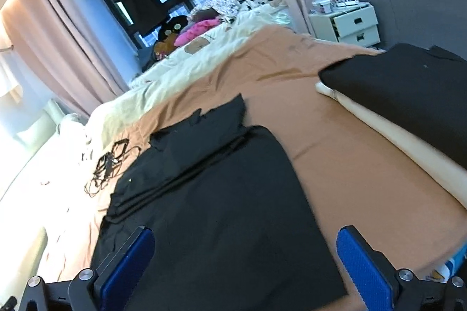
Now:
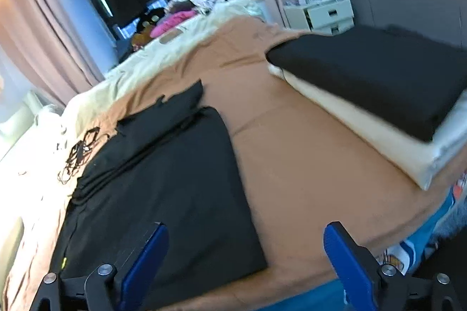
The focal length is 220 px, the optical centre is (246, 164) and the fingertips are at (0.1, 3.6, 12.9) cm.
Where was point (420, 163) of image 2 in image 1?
out of view
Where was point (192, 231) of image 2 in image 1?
[266, 262]
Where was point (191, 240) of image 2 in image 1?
[266, 271]
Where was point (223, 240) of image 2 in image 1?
[302, 271]
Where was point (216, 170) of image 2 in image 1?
[282, 197]
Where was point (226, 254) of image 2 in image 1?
[306, 285]
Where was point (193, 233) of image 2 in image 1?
[268, 264]
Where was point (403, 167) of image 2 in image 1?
[458, 197]
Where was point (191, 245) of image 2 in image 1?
[266, 277]
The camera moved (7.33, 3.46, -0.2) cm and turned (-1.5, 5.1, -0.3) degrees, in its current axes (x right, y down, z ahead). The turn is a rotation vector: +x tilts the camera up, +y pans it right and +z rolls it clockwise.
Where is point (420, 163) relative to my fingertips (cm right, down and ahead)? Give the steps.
Match in image 1: out of view, so can't triangulate
Estimated depth ≈ 18.0 cm
Right of the camera ≈ 18.6 cm
Down from the camera ≈ -0.1 cm
Offset = (right, down, depth) − fingertips = (18.6, -0.1, 18.0) − (0.1, 3.6, 12.9) = (18.5, -3.7, 5.1) cm
Between the fingers? no
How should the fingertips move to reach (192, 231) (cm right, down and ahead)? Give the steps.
Match in image 1: (266, 262)
Lens distortion: too large to triangulate
Estimated depth ≈ 27.4 cm
Right of the camera ≈ -7.2 cm
Down from the camera ≈ 8.9 cm
Offset = (right, down, depth) − fingertips = (-7.2, 8.9, 27.4) − (0.1, 3.6, 12.9) = (-7.3, 5.3, 14.5) cm
Between the fingers? no
